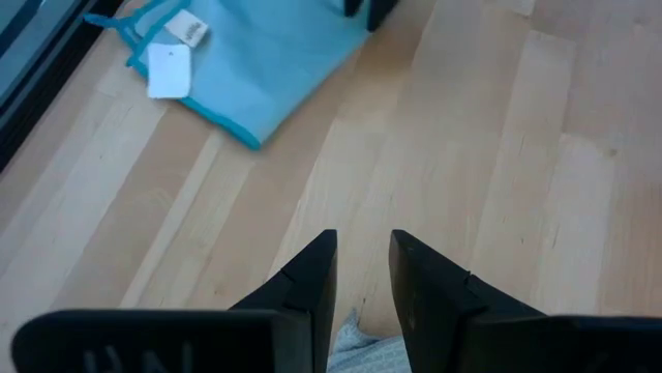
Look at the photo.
Operator: If you cut the picture in two and binned the half without the blank white card tag at (169, 57), which half, right or left, did you bin?
Robot: right
Operator: Which side should I shove the blank white card tag at (169, 57) from, left or right, so it slides out of the frame across the closer side edge?
Robot: right
